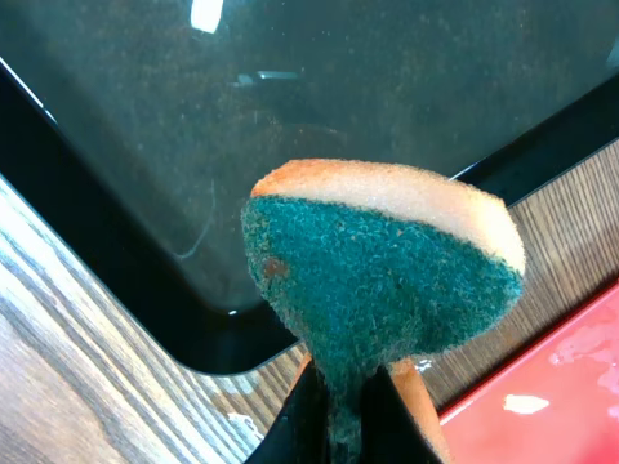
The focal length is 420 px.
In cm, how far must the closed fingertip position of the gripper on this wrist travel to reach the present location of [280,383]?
13.4

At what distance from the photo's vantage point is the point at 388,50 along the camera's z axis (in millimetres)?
173

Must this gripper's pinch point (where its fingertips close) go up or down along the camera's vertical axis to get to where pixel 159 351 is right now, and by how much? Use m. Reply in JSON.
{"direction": "down", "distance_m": 0.024}

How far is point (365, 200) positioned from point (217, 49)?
0.419 ft

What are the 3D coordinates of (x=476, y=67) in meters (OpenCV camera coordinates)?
(0.073, -0.072, 0.177)

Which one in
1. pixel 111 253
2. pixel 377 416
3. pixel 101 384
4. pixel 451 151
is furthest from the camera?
pixel 101 384

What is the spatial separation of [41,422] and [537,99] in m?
0.283

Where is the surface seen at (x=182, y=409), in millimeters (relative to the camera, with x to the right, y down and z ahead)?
(-64, 91, 220)

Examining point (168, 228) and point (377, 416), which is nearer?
point (377, 416)

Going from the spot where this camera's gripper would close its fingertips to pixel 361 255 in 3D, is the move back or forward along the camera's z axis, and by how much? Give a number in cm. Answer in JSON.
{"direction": "back", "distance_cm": 2.4}

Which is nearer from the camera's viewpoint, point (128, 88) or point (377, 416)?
point (377, 416)

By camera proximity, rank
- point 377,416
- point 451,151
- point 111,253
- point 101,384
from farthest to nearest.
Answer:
point 101,384 > point 451,151 > point 111,253 > point 377,416

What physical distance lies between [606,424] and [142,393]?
0.276 m

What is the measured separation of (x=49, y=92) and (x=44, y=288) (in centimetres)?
8.5

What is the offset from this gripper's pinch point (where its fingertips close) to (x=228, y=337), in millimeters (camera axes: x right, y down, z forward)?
(-42, 12, 91)

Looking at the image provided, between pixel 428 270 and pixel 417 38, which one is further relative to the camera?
pixel 417 38

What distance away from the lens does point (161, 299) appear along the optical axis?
0.177 meters

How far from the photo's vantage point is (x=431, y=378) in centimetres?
22.6

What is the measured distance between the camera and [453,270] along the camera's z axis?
69mm

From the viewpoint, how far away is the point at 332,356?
0.076 metres

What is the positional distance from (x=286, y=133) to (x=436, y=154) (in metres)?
0.068

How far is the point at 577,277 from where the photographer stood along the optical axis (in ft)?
0.707

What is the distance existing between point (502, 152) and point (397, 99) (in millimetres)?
55

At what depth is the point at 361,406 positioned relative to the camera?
0.070 meters

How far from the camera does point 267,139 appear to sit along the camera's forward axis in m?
0.181

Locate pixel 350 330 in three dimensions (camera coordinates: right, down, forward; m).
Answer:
(0.007, 0.018, 0.074)

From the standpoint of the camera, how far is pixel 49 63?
0.550 feet
